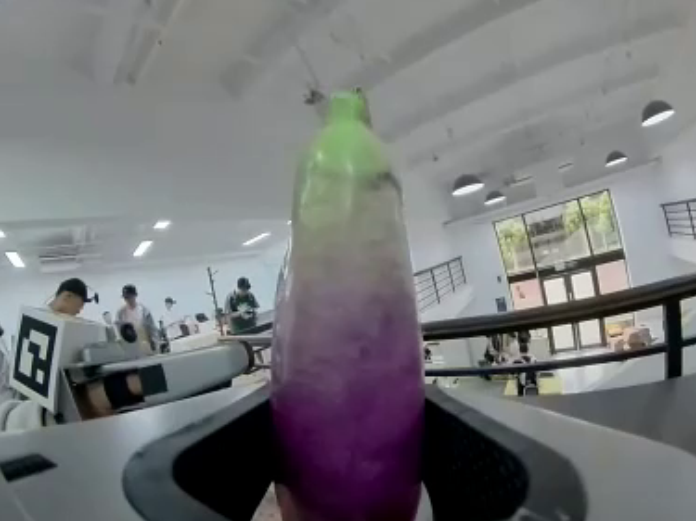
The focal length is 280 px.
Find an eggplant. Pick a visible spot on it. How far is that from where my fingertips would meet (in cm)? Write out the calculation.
Where the fingertips would meet: pixel (335, 376), depth ≈ 10.7 cm
Eggplant: pixel (346, 345), depth ≈ 8.0 cm
Forward = object depth − fingertip depth = 8.0 − 10.7 = -2.7 cm
Right of the fingertips ≈ 0.5 cm
Down from the fingertips ≈ -2.3 cm
Straight-line distance = √(forward² + right² + down²) = √((-2.7)² + 0.5² + (-2.3)²) = 3.6 cm
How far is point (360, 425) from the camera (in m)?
0.077
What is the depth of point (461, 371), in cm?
121.5
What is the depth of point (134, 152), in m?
2.191
